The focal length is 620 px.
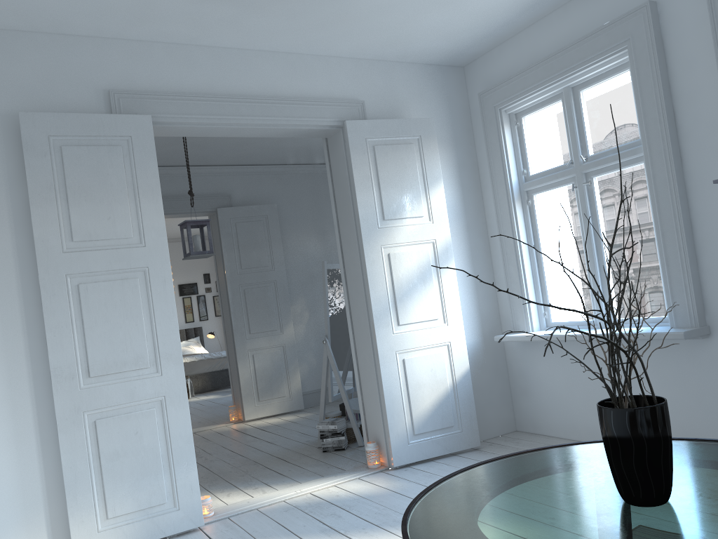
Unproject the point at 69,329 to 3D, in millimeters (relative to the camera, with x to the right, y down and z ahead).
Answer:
(-1503, 252, 3224)

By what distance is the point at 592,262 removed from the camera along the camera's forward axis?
13.1 ft

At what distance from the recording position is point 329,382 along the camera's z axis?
502 cm

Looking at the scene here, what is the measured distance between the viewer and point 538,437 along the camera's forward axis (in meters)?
4.43

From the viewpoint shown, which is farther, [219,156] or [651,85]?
[219,156]

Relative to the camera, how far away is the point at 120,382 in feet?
10.9

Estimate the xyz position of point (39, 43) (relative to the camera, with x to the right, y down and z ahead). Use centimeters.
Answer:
(-172, -128, 335)

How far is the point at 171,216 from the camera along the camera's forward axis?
6718 millimetres

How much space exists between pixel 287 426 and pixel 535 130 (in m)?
3.66

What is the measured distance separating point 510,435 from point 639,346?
50.5 inches

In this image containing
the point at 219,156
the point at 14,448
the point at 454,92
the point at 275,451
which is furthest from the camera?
the point at 219,156

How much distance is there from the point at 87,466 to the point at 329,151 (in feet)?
8.28

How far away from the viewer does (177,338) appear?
3486 millimetres

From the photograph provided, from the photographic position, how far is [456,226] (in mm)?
4617

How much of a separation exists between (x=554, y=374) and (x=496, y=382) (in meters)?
0.49

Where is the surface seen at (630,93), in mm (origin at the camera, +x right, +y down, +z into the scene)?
(1606, -1108, 3683)

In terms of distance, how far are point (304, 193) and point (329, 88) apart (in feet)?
10.6

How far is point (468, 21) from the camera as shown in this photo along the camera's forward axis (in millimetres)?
3982

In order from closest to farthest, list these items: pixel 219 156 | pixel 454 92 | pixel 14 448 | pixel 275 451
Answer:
pixel 14 448
pixel 454 92
pixel 275 451
pixel 219 156

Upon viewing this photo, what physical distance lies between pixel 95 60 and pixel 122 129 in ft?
1.42

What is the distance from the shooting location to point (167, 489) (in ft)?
11.1

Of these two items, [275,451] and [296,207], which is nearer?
[275,451]

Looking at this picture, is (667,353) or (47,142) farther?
(667,353)
